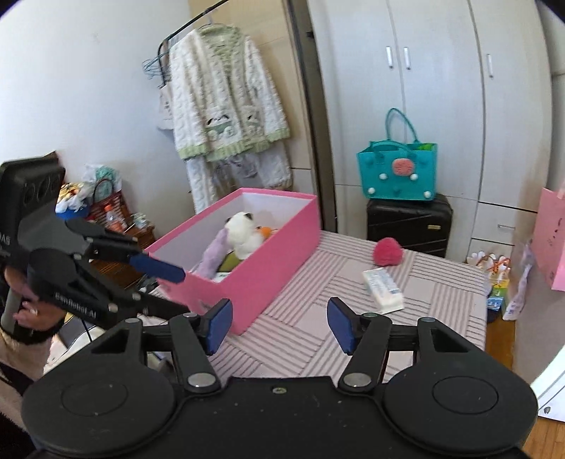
Operator: Is the separation between the surface at (x=453, y=233) and the camera under 60 centimetres?
Robot: No
Operator: Please report the distance between the lens and the surface at (x=213, y=104). Give it in centimetres.
Robot: 98.7 centimetres
Operator: How far is the surface at (x=213, y=104) located from the surface at (x=140, y=242), in centimetres?
Robot: 72.7 centimetres
Operator: Please verify whether the lens is less than 39 centimetres from the surface at (x=396, y=94).
Robot: No
